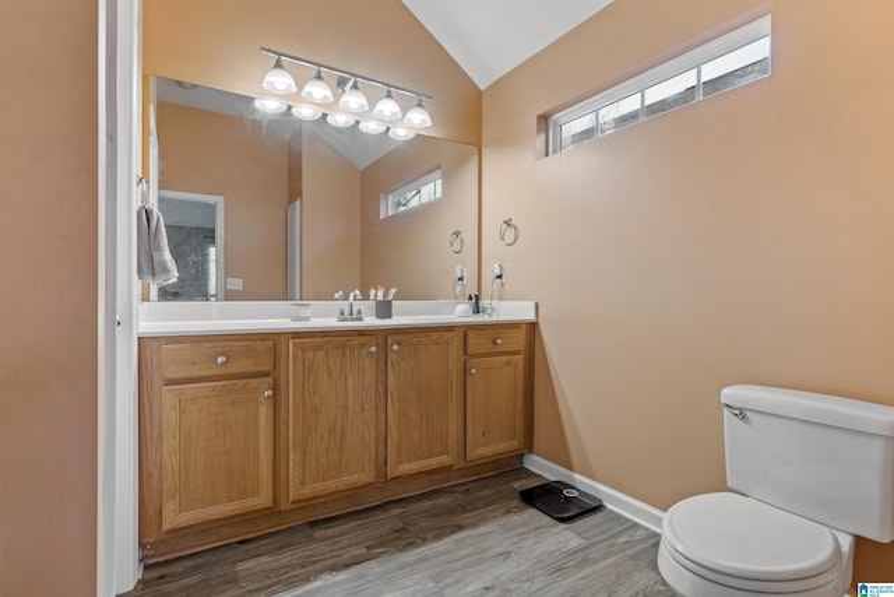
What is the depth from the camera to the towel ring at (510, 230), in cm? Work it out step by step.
Edges: (509, 217), (509, 246)
Physical span across the view: about 17.8 cm
Span in the image = 246 - 217 = 29 px
Focal length: about 440 px
Distance from the camera = focal length * physical span / span in the image = 440 * 17.8 / 29 = 270.1 cm
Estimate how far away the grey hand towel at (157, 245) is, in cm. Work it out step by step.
Edges: (141, 204), (161, 286)
Physical span across the view: about 31.7 cm
Span in the image = sqrt((161 - 141)^2 + (286 - 204)^2) = 84 px
Distance from the camera = focal length * physical span / span in the image = 440 * 31.7 / 84 = 166.0 cm
